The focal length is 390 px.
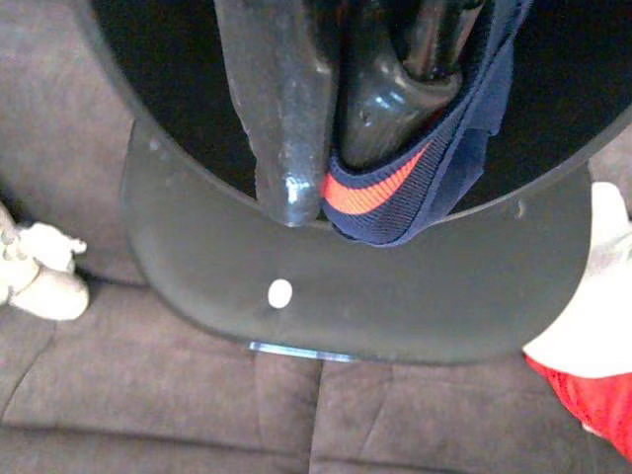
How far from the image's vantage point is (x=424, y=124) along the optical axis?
60 millimetres

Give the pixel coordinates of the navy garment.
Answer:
[435,167]

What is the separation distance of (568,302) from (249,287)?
25.3 cm

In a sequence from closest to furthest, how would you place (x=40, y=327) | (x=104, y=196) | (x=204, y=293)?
1. (x=204, y=293)
2. (x=104, y=196)
3. (x=40, y=327)

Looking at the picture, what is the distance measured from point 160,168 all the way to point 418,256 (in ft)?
0.71

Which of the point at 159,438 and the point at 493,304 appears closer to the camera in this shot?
the point at 493,304

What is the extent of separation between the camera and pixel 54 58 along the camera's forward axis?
51.3 centimetres

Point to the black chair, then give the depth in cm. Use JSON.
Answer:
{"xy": [356, 296], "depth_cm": 30.9}

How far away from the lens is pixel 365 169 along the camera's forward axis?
0.07 metres

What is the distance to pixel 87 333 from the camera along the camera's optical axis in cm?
78.1

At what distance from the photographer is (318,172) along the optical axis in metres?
0.07

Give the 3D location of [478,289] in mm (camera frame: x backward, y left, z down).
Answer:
(-315, -129, 40)

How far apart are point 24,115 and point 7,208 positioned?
0.22 metres

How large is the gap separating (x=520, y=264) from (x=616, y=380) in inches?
16.99

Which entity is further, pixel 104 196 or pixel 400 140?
pixel 104 196

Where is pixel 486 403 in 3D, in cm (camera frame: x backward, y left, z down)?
(-79.0, -34.1, 33.3)

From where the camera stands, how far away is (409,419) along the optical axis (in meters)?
0.78

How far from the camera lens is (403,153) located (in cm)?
6.3

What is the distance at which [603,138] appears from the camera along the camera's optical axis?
0.19 meters
